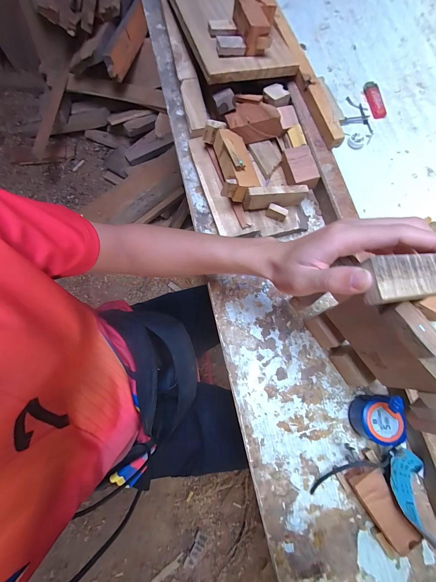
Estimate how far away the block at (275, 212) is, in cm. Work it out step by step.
Opposite edges: (267, 208), (286, 217)
Real size ≈ 3.5 cm
Size in the image = √((286 − 267)² + (217 − 208)²) = 21 px
Focal length ≈ 250 px
Depth = focal length × real size / size in the image = 250 × 3.5 / 21 = 41.7 cm
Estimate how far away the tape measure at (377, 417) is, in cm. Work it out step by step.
Opposite edges: (348, 421), (405, 421)
Real size ≈ 8.1 cm
Size in the image = 405 − 348 = 57 px
Depth = focal length × real size / size in the image = 250 × 8.1 / 57 = 35.5 cm
